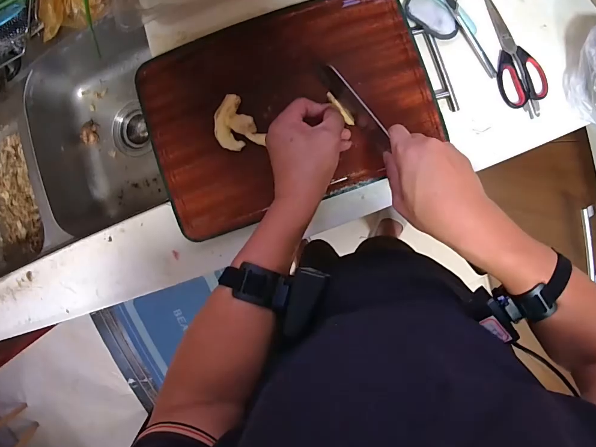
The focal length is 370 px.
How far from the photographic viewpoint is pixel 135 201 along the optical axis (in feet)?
2.20

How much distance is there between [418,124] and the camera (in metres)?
0.44

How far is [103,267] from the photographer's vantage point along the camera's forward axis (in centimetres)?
51.2

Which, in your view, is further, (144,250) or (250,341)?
(144,250)

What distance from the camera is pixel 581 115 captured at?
1.423 ft

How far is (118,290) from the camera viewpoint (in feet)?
1.71

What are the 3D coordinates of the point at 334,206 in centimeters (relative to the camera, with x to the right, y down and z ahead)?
(4.8, -2.2, 48.4)

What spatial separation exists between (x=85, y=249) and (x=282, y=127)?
0.37 m

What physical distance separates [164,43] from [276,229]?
320 mm

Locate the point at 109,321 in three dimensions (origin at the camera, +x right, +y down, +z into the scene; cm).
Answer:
(-81.1, 43.1, 140.7)

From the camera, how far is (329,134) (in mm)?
381

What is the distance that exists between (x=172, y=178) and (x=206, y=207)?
0.194ft

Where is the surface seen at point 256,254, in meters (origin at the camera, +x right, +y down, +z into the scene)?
(-0.041, 0.030, 0.359)

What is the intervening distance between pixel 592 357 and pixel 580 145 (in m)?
0.47

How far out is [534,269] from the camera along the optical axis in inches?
11.13

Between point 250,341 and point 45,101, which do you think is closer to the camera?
point 250,341

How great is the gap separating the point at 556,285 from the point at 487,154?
24.7 centimetres

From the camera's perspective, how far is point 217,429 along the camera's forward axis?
0.884ft

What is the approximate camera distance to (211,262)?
0.50 m

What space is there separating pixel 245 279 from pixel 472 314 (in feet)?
0.72
